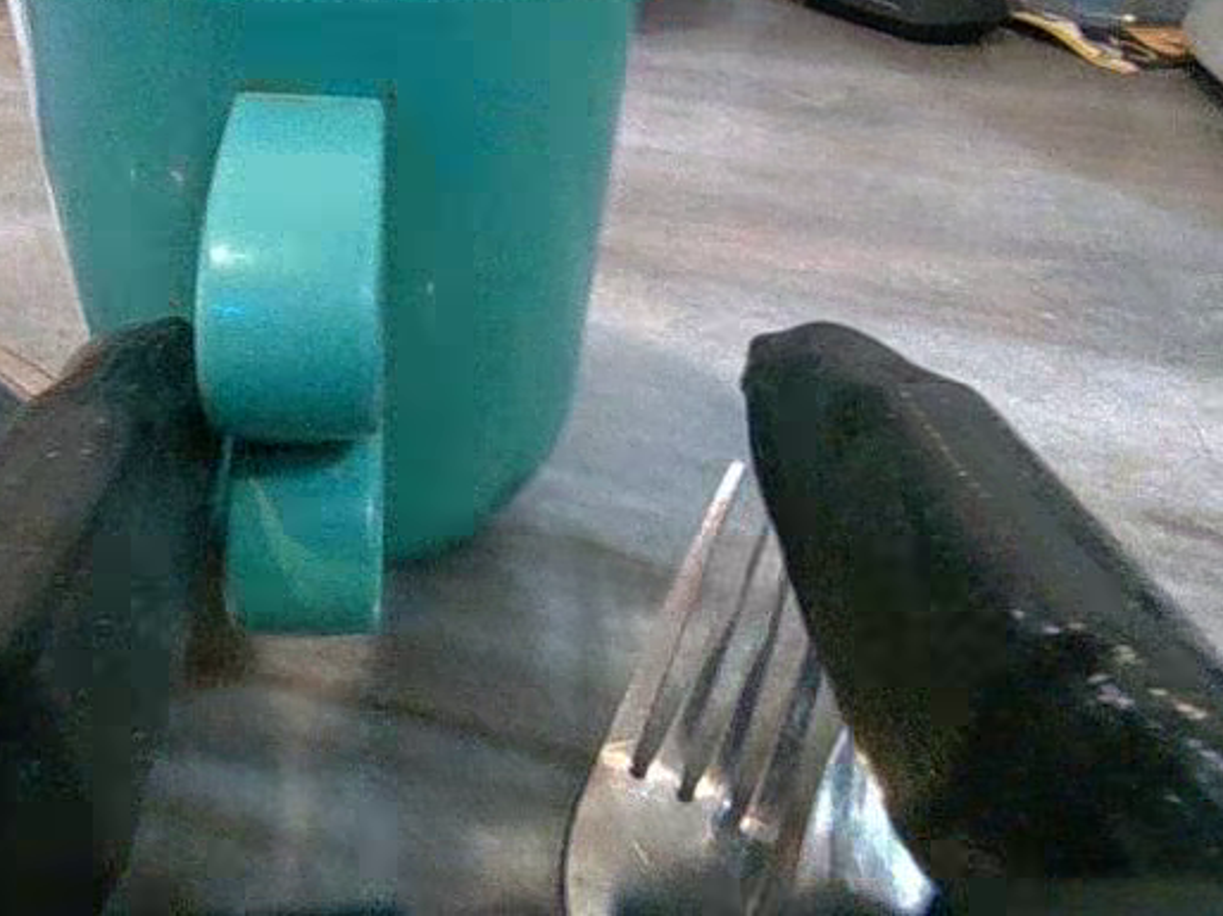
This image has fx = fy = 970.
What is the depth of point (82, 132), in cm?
10.7
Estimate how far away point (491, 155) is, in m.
0.105
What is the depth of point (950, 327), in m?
0.223
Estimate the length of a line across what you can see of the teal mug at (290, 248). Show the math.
Physical span ≈ 6.8 cm
Edges: (68, 242), (594, 257)
Span in pixels = √((594 − 68)² + (257 − 242)²) = 526 px
